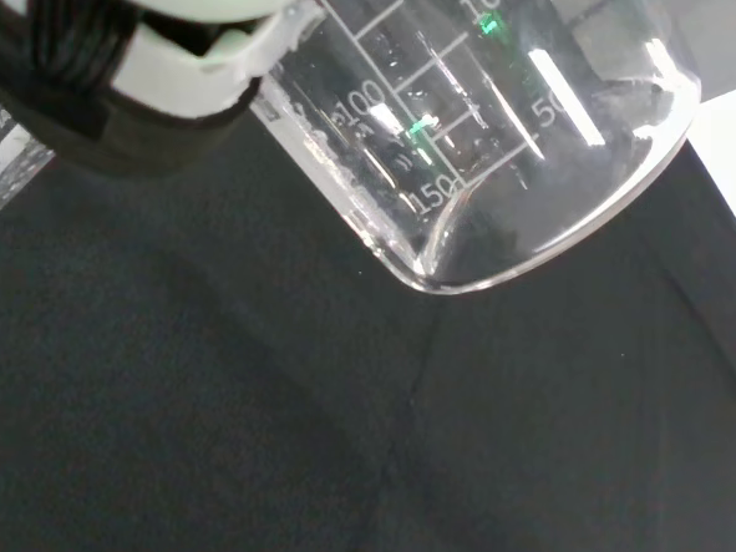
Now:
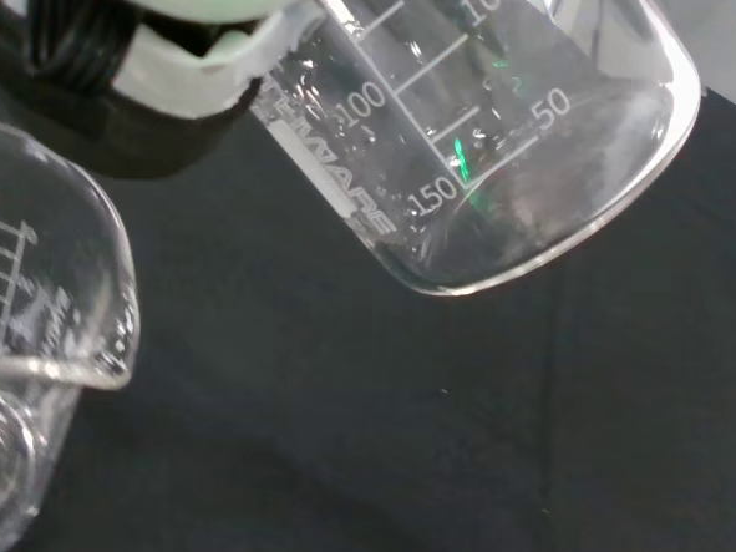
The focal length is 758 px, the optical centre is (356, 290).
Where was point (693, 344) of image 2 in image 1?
[575, 301]
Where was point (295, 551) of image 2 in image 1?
[206, 362]
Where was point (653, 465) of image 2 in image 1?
[515, 389]
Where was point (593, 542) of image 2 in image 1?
[451, 436]
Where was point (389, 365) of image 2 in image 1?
[327, 228]
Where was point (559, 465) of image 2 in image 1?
[443, 364]
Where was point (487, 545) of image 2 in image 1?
[368, 410]
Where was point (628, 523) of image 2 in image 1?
[482, 430]
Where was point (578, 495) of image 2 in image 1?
[451, 394]
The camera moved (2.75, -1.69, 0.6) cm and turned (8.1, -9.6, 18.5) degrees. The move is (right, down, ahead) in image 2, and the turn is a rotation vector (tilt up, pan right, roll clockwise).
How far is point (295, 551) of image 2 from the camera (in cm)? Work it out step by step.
In image 1: (206, 362)
Lens distortion: small
Without the rotation = (206, 362) rotated by (-8.1, 9.6, -18.5) degrees = (379, 493)
Shift in x = 379 - 295 = 84 px
Pixels from centre = 379 - 356 = 23 px
Depth = (focal length × move right - pixels from centre × move ahead) / shift = (758 × 2.75 - 23 × 0.6) / 84 = (2084.5 - 13.8) / 84 = 2070.7 / 84 = 24.7 cm
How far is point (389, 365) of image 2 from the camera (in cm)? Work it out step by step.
In image 1: (327, 228)
Lens distortion: small
Without the rotation = (327, 228) rotated by (-8.1, 9.6, -18.5) degrees = (451, 326)
Shift in x = 451 - 389 = 62 px
Pixels from centre = 451 - 356 = 95 px
Depth = (focal length × move right - pixels from centre × move ahead) / shift = (758 × 2.75 - 95 × 0.6) / 62 = (2084.5 - 57) / 62 = 2027.5 / 62 = 32.7 cm
